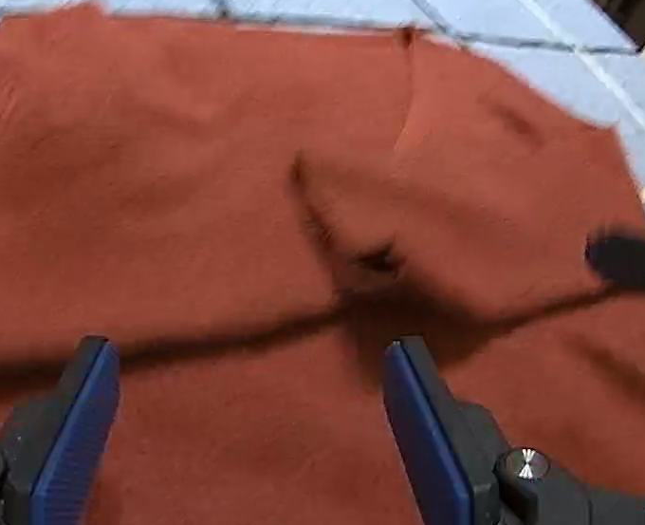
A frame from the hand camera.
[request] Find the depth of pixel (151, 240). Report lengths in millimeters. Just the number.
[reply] 181
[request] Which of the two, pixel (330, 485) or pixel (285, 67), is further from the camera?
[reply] pixel (285, 67)
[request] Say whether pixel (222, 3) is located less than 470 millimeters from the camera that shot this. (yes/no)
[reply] yes
